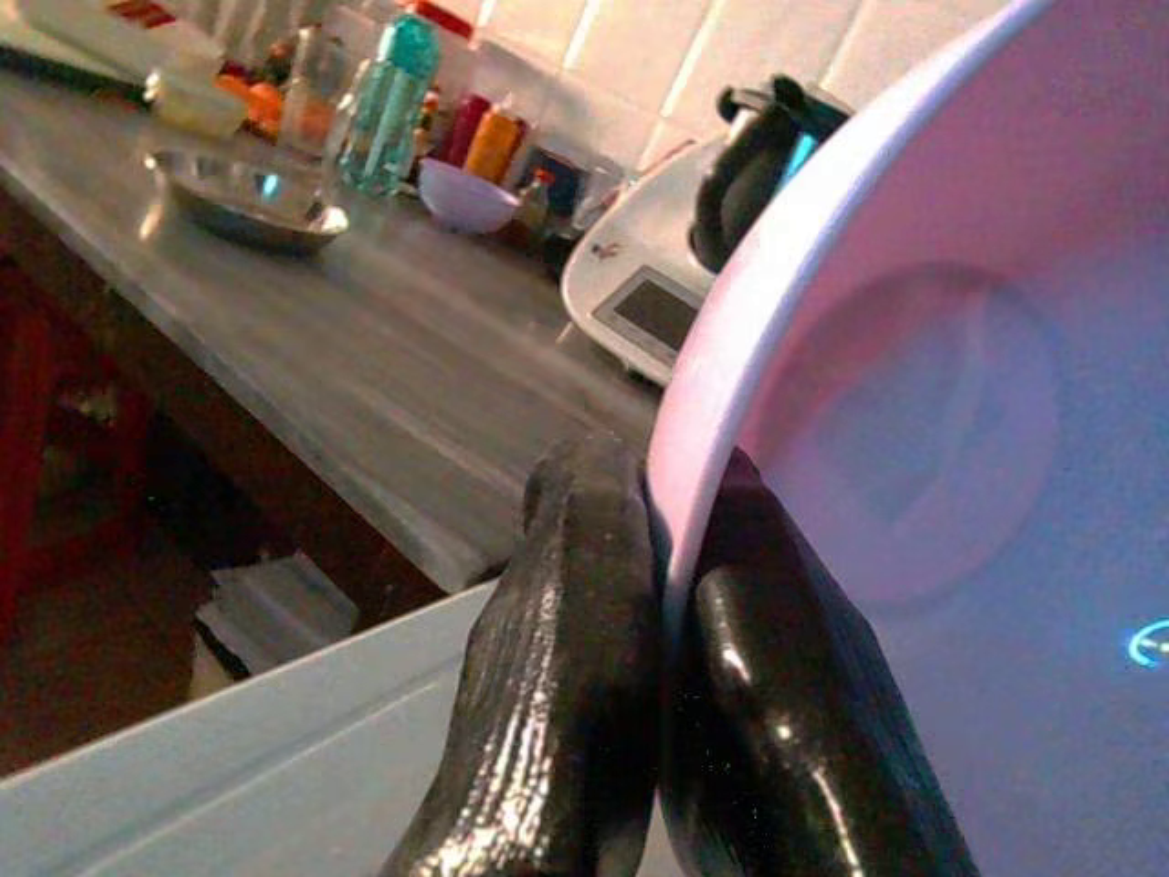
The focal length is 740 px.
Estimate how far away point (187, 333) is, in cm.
41.3
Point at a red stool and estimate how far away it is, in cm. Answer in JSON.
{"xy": [50, 366], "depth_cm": 85.1}
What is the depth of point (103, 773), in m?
0.184
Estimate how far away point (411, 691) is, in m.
0.253
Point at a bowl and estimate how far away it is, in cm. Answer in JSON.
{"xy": [461, 200], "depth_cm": 93.1}
